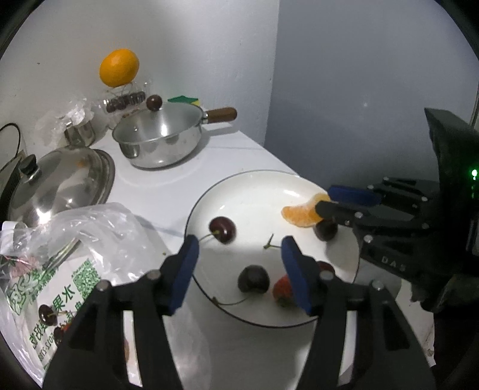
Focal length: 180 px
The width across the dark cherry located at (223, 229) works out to 3.1 cm.
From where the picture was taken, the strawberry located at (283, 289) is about 13.3 cm away.
